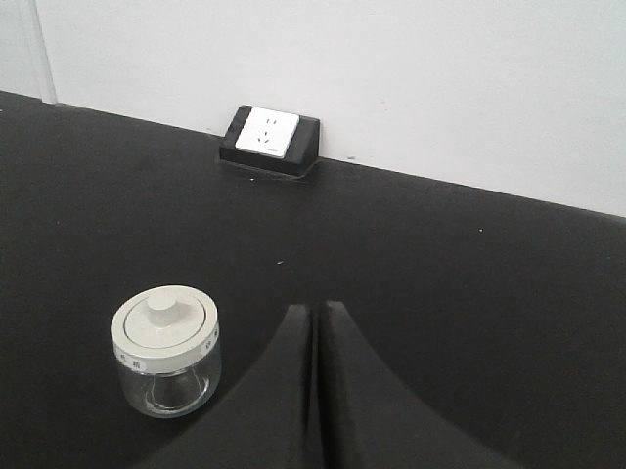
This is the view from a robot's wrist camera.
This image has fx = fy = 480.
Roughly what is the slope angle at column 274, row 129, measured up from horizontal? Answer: 32°
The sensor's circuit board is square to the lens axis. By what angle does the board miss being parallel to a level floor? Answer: 56°
